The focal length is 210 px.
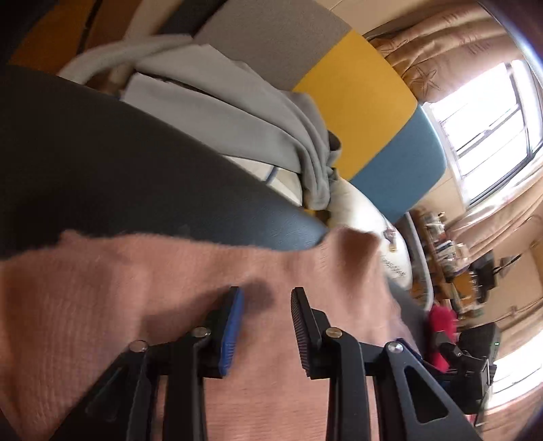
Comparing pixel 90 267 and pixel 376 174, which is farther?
pixel 376 174

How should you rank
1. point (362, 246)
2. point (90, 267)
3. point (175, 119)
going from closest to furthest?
point (90, 267), point (362, 246), point (175, 119)

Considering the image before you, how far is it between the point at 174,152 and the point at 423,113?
0.892 meters

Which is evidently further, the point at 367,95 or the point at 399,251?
the point at 399,251

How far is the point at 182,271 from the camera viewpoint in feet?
0.397

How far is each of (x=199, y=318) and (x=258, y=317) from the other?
0.040 m

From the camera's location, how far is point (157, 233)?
0.422ft

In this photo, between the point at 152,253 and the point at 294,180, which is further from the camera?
the point at 294,180

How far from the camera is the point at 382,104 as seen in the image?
53.7cm

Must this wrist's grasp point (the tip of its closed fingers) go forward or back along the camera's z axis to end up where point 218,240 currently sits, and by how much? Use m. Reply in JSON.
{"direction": "forward", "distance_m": 0.026}

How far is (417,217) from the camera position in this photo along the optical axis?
3.731 ft

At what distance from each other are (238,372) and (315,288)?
94 mm

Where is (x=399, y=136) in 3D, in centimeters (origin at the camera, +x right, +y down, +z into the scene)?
(50.1, -36.8, 60.3)

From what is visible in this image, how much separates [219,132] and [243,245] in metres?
0.285

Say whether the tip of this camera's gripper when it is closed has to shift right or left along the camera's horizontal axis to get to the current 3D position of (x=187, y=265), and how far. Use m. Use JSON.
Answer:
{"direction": "left", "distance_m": 0.050}

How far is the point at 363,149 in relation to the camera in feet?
2.136

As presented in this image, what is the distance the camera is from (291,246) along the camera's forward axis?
203mm

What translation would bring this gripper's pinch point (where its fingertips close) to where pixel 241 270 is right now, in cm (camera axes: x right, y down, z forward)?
(-1.8, -0.9, 1.2)

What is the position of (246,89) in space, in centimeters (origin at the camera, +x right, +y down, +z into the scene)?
(-4.7, -32.9, 38.8)

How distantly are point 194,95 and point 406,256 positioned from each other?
2.848ft

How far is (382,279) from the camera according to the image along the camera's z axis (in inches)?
9.64

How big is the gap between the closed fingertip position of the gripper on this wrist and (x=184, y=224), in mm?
75

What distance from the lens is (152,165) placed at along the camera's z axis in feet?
0.488

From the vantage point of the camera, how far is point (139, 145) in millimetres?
148

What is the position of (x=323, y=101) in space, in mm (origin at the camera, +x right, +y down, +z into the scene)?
(182, -426, 555)

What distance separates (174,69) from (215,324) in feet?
1.600

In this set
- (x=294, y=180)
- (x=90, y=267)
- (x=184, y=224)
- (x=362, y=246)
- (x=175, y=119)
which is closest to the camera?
(x=90, y=267)
